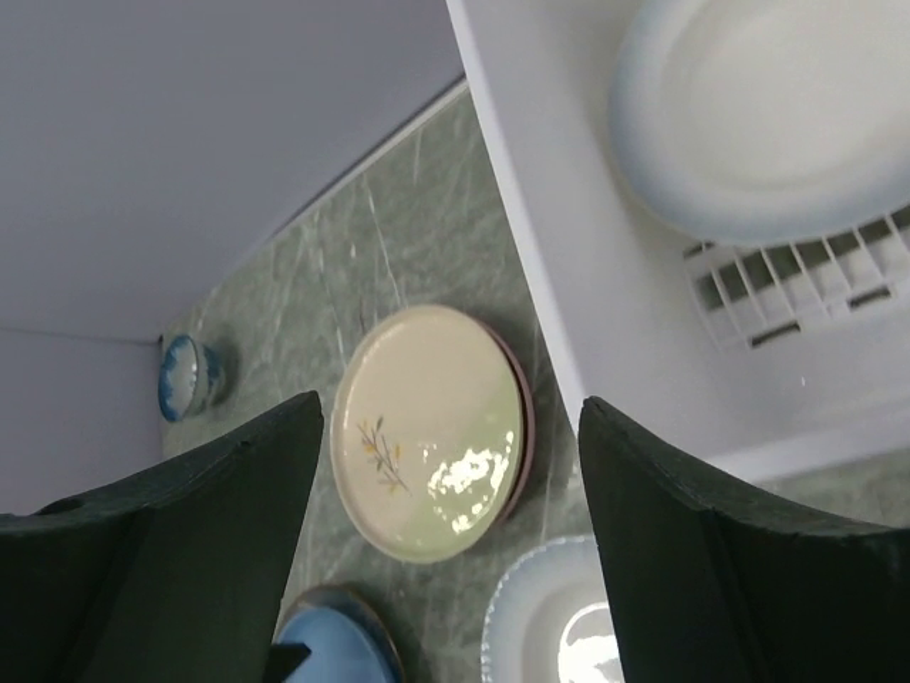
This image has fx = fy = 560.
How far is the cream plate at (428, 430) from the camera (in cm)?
45.7
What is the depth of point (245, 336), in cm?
75.9
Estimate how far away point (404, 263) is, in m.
0.57
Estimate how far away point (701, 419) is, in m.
0.30
